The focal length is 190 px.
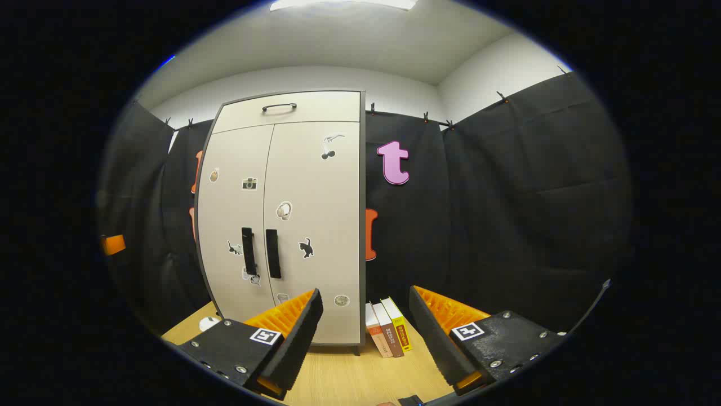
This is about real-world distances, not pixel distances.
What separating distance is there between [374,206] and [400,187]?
20.3 centimetres

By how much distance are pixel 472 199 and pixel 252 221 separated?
3.666 feet

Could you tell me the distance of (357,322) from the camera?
1.512 feet

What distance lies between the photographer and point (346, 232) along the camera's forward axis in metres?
0.47

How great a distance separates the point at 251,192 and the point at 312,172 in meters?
0.20

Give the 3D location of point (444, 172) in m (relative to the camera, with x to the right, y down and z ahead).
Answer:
(0.544, -0.264, 1.087)

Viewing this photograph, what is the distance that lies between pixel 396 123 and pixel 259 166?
968 mm

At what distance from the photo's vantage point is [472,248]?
90.6cm

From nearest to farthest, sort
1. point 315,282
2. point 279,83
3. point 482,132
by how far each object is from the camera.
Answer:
point 315,282, point 482,132, point 279,83

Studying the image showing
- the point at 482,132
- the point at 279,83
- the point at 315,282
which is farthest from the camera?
the point at 279,83

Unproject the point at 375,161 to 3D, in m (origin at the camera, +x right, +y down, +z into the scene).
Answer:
(0.081, -0.310, 1.041)

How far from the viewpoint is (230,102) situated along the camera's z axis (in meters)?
0.46

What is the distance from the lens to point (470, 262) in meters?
0.90

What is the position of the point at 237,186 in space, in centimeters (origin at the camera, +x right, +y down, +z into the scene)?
(-38.2, -7.3, 45.6)

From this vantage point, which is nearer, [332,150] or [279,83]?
[332,150]

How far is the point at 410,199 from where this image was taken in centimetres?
104.2

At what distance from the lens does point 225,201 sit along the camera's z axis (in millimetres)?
451

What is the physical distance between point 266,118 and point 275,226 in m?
0.40

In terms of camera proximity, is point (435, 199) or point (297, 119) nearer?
point (297, 119)

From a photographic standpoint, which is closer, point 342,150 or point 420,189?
point 342,150

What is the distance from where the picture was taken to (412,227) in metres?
1.03

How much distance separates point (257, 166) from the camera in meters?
0.46

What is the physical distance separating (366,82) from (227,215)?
2063 millimetres
